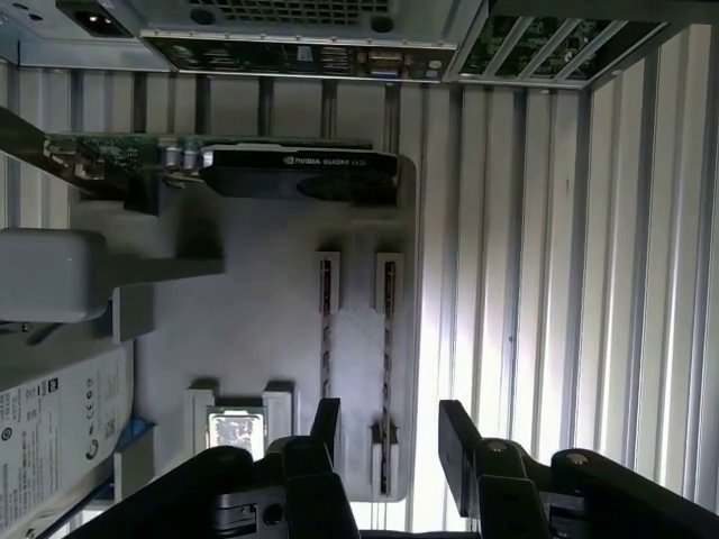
need distance the spot at (89, 23) to the spot at (153, 348)
Give it in centimeters. Number only. Answer: 18.5
Report the depth value at the spot at (153, 348). Give it in centimeters. Number only. Answer: 27.2
Is the spot at (634, 305) nearer the camera than the spot at (89, 23) is? Answer: No
Need the closer of the spot at (369, 273) and the spot at (134, 498) to the camera. Answer: spot at (134, 498)
From the camera, how far is the spot at (394, 301)? Give it in centimeters. Number only. Answer: 26.3
Tell me how far into the scene the spot at (269, 39) sits, measured from the camera. Give it in centimeters. Number only. Answer: 21.7
